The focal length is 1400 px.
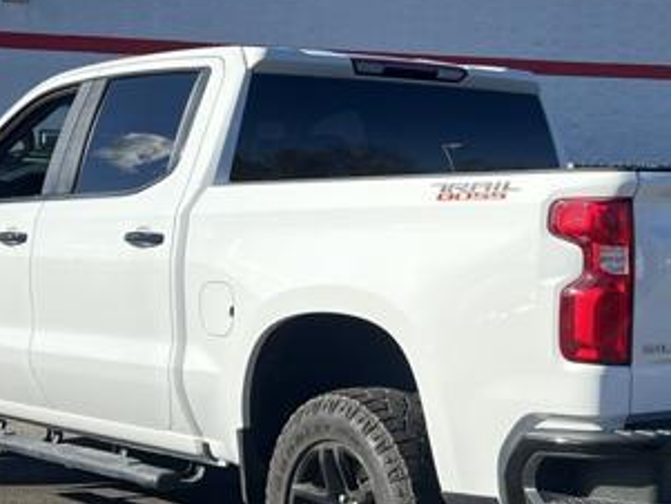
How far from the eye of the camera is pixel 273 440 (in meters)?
5.21

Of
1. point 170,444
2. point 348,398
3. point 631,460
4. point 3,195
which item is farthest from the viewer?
point 3,195

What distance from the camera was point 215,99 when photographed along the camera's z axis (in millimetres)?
5498

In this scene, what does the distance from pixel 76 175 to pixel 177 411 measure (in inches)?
50.6

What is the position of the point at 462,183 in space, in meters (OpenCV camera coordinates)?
(0.38, -0.21, 4.23)

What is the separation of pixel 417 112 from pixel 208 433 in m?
1.69

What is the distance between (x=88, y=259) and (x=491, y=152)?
70.5 inches

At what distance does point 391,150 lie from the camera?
5853 millimetres

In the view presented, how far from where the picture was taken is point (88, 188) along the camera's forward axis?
5.97m

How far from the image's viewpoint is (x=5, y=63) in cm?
1959

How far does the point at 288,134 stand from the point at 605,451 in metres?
2.23

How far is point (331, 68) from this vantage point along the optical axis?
18.8ft

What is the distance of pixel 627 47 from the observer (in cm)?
2244

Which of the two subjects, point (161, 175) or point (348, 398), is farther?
point (161, 175)

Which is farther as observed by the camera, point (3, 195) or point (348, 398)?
point (3, 195)

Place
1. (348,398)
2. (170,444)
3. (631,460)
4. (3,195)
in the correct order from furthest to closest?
(3,195), (170,444), (348,398), (631,460)

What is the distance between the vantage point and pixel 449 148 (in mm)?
6027

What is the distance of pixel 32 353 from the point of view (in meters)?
6.13

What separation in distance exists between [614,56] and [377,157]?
56.9 ft

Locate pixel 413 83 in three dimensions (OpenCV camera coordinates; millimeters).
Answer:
(335, -720, 6003)

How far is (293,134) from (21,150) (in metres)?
1.60

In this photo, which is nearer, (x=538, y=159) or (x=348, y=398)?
(x=348, y=398)

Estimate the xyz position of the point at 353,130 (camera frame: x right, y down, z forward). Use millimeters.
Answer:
(75, -500, 5789)
